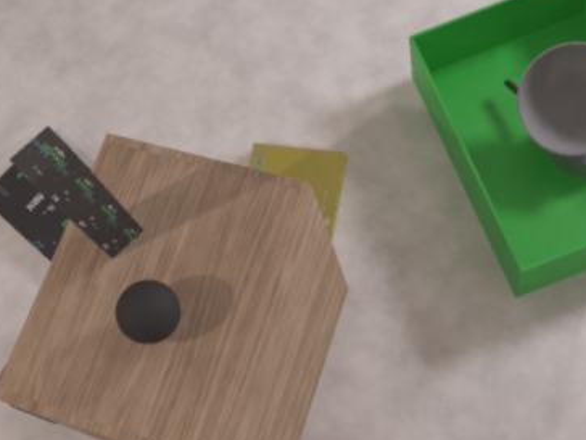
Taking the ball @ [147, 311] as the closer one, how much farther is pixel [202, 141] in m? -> 0.57
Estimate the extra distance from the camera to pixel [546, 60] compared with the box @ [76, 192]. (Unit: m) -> 0.41
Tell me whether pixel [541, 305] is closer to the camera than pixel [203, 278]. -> no
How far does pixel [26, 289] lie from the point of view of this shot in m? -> 1.42
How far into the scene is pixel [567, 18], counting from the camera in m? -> 1.43
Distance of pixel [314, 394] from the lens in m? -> 1.28
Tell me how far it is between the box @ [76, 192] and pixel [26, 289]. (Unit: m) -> 0.61
